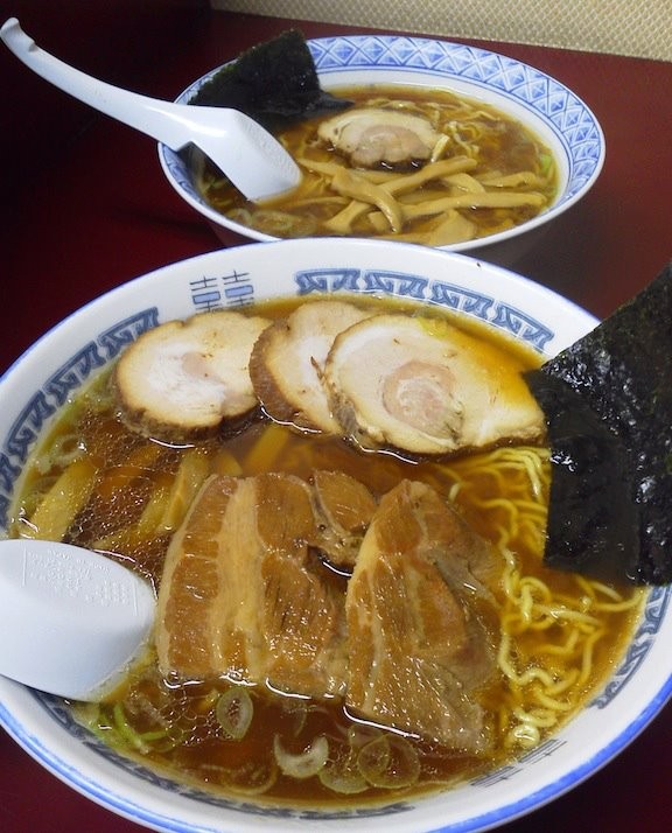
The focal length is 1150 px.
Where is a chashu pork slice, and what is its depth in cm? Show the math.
Pixel: (418, 623)
Edges: (404, 481), (432, 740)
Size in the image = √((432 − 404)² + (740 − 481)²) = 261 px
Physical size ≈ 7.1 cm
Depth = focal length × physical size ÷ size in the image = 1150 × 7.1 ÷ 261 = 31.3 cm
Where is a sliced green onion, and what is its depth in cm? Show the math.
Pixel: (389, 762)
Edges: (357, 756), (419, 768)
Size in the image = √((419 − 357)² + (768 − 756)²) = 63 px
Physical size ≈ 1.7 cm
Depth = focal length × physical size ÷ size in the image = 1150 × 1.7 ÷ 63 = 31.0 cm
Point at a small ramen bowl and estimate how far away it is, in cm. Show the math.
Pixel: (453, 77)
Edges: (180, 102), (596, 123)
Size in the image = √((596 − 180)² + (123 − 102)²) = 417 px
Physical size ≈ 20.3 cm
Depth = focal length × physical size ÷ size in the image = 1150 × 20.3 ÷ 417 = 56.0 cm
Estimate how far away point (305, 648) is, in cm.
30.9
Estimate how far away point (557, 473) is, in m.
0.37
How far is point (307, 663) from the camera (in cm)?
30.8
